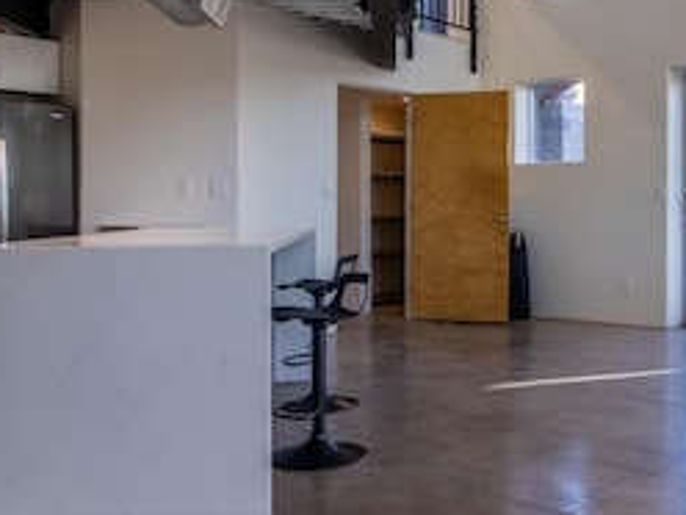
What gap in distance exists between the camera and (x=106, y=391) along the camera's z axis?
2.94m

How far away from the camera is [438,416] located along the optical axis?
13.9 feet

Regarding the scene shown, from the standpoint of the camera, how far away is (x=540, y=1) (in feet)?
24.6

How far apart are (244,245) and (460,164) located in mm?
4971

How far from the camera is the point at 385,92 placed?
7.93m

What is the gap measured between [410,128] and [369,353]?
2723 millimetres

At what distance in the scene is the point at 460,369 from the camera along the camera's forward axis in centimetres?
541

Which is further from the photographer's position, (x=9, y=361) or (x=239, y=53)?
(x=239, y=53)

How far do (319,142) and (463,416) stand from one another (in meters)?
3.47

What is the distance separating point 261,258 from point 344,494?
1.00 meters

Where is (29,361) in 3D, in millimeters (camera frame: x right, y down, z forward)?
(-1008, 339, 2934)

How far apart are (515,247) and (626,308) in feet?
4.09

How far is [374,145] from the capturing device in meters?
8.83

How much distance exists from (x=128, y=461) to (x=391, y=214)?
6.25m

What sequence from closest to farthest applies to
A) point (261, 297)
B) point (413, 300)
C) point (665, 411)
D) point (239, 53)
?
point (261, 297) < point (665, 411) < point (239, 53) < point (413, 300)

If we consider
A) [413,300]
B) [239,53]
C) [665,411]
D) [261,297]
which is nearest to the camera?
[261,297]

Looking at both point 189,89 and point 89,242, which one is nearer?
point 89,242

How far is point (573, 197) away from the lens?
7.37 metres

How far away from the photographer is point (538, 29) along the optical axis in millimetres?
7550

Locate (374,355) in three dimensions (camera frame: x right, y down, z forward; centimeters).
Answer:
(28, 72, 600)

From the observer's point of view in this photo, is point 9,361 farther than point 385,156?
No

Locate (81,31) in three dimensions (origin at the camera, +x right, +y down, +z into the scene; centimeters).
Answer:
(-191, -172, 649)

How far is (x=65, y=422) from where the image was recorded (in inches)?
116
